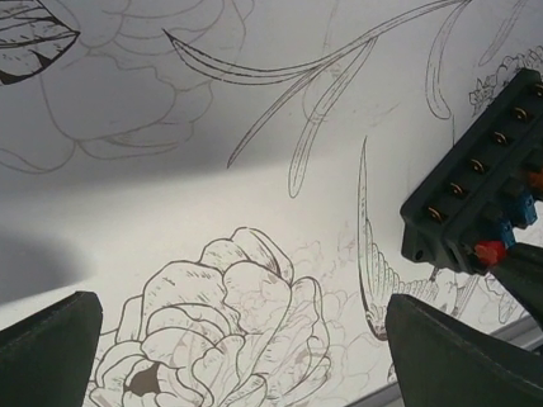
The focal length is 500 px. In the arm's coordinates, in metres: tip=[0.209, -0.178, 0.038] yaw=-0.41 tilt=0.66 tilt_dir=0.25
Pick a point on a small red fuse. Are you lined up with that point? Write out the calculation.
Small red fuse: pixel (490, 252)
Going straight down, the gripper lands at: (176, 253)
Error right in the picture ≈ 0.132 m
Error up in the picture ≈ -0.020 m
Picture right, in the arm's axes = (cos(yaw), sin(yaw)) = (cos(-0.41), sin(-0.41)) = (0.917, -0.399)
Picture up, in the arm's axes = (-sin(yaw), cos(yaw)) = (0.399, 0.917)
Move = error right * picture right + error up * picture up = 0.132 * (0.917, -0.399) + (-0.020) * (0.399, 0.917) = (0.113, -0.071) m
Target = tip + move = (0.209, -0.178) + (0.113, -0.071) = (0.322, -0.249) m
Length of the move = sqrt(0.113^2 + (-0.071)^2) = 0.133 m
Lined up (within 0.02 m)? 0.133 >= 0.02, so no
